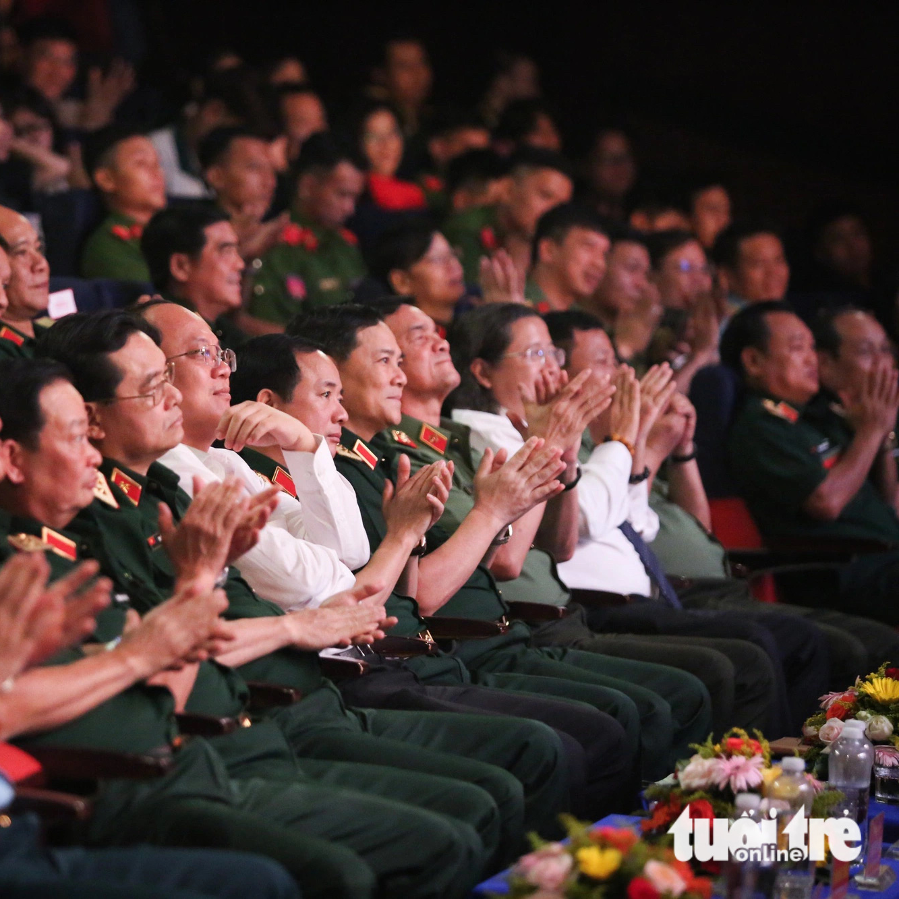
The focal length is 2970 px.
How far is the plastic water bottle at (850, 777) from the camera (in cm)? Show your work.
Endpoints: (859, 720), (846, 817)
True size ≈ 19.4 cm
Apparent size = √((859 − 846)² + (817 − 720)²) = 98 px
Depth = focal length × true size ÷ apparent size = 2970 × 19.4 ÷ 98 = 587.9 cm
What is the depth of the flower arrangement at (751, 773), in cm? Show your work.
Endpoints: (643, 820), (840, 796)
True size ≈ 36.6 cm
Apparent size = √((840 − 643)² + (820 − 796)²) = 198 px
Depth = focal length × true size ÷ apparent size = 2970 × 36.6 ÷ 198 = 549.0 cm
